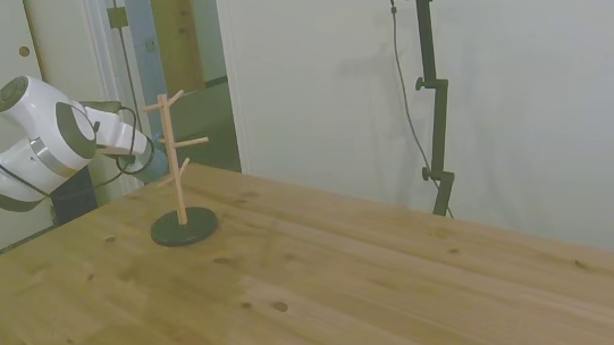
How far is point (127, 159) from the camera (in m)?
0.97
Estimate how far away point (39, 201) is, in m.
0.72
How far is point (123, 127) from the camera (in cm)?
83.7
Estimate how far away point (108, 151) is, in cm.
89.2
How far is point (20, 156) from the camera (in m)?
0.69
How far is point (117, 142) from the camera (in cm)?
82.5
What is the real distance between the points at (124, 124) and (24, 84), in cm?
19.1
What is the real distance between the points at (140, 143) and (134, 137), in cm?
1.9
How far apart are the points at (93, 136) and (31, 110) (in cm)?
10.1
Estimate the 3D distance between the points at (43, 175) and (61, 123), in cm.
8.4
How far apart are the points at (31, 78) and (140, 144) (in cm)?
23.0
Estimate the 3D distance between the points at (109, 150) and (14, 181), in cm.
21.9
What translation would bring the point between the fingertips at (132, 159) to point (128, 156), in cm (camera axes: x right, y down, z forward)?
0.1, -1.1, -3.1
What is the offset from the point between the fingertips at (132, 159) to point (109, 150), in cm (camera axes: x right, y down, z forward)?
-1.0, -3.1, -12.2
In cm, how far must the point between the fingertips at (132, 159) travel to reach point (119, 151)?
12.9
